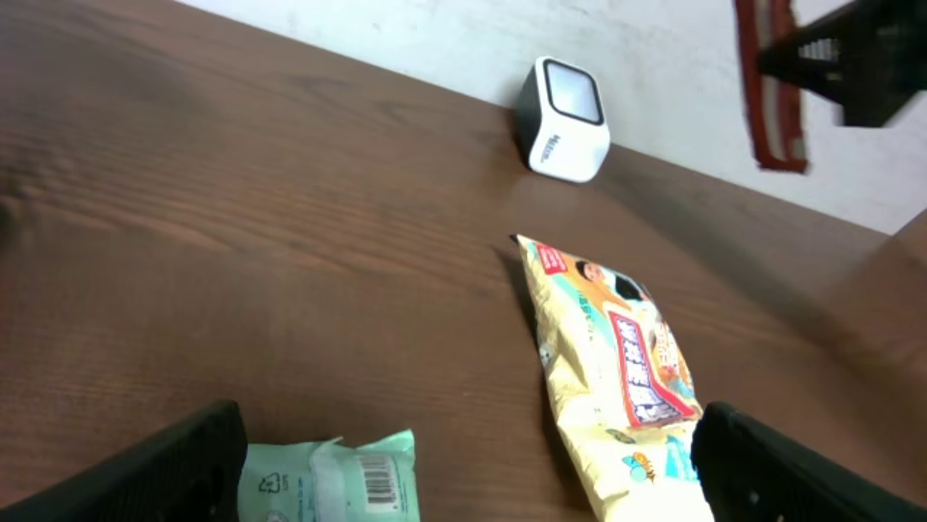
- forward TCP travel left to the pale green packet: 6.0 cm
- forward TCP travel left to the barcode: 7.5 cm
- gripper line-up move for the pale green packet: left 6.3 cm / down 9.1 cm
